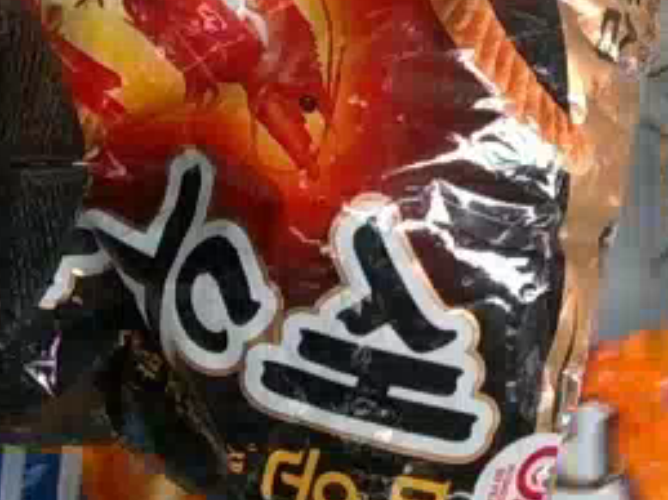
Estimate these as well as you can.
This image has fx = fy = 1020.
What distance is pixel (x=161, y=490) from the camera at?
=> Around 32.8 centimeters
Please tell me the depth of pixel (x=132, y=3) as seen from the camera.
=> Around 19.0 centimeters
How far away from the viewer does pixel (x=491, y=76) sit?
=> Around 18.2 centimeters
Could you estimate how far pixel (x=395, y=439) is from the camera?
=> Around 18.2 centimeters
Checking: how far is pixel (x=457, y=207) from pixel (x=395, y=439)?
=> Around 4.2 centimeters
Need depth of pixel (x=483, y=264) from the camera.
=> Around 18.0 centimeters
Is pixel (x=192, y=76) less than 9 centimeters from the camera?
=> No
